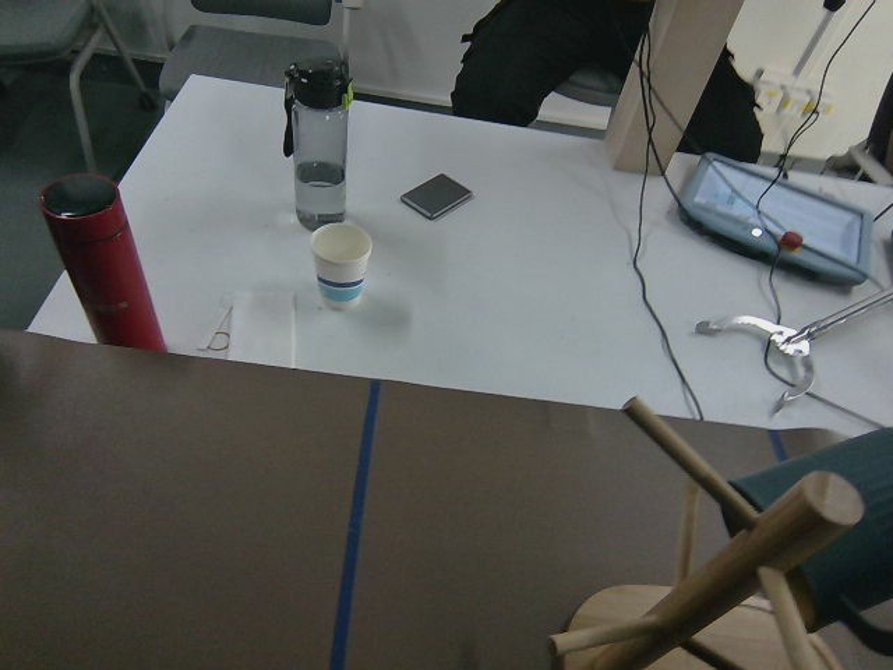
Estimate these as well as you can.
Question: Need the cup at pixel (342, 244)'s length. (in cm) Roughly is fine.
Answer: around 11cm

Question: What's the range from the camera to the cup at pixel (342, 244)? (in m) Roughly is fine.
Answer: About 0.79m from the camera.

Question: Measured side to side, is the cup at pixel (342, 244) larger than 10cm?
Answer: No.

